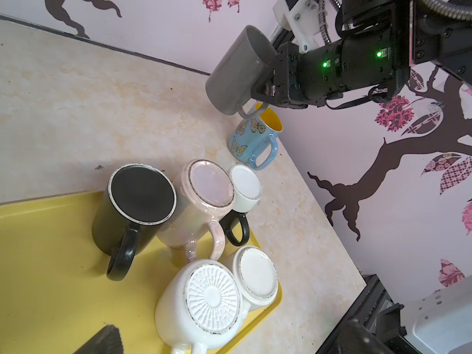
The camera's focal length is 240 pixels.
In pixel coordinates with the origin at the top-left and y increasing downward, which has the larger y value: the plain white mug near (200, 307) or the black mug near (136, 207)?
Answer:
the plain white mug
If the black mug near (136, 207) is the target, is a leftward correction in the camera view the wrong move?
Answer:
no
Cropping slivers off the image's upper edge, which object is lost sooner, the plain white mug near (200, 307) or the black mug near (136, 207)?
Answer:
the black mug
